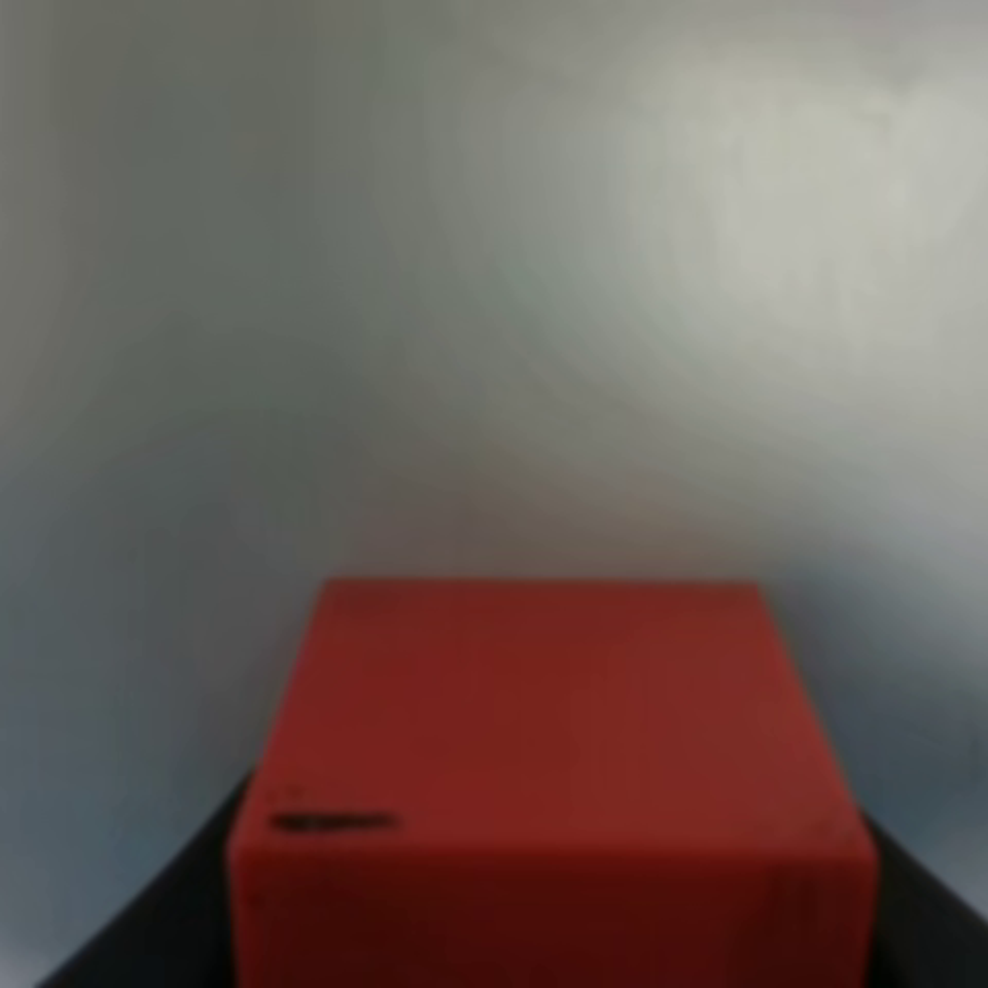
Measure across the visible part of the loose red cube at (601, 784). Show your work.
Actual size ≈ 4.1 cm
Edge pixels: (252, 784), (844, 784)
Apparent size = 844 − 252 = 592 px
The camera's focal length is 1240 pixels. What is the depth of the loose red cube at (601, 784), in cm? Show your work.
Distance from the camera = focal length × actual size / apparent size = 1240 × 4.1 / 592 = 8.6 cm
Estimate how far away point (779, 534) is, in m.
0.118
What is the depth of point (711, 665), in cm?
10.3
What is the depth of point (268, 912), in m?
0.080
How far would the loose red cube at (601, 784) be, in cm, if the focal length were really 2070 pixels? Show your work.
Distance from the camera = focal length × actual size / apparent size = 2070 × 4.1 / 592 = 14.3 cm
